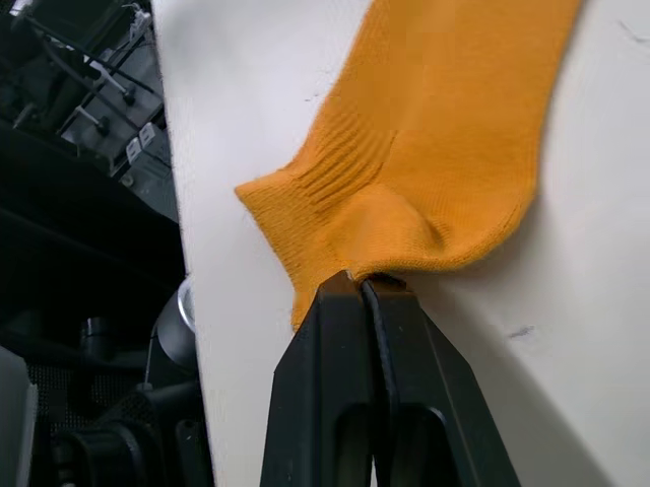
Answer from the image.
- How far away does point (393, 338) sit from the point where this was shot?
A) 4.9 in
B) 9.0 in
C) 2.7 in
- C
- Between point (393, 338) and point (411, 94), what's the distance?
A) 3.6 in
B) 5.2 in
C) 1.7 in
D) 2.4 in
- A
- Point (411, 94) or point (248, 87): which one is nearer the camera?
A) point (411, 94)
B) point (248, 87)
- A
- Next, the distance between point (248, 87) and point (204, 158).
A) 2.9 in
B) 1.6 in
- B
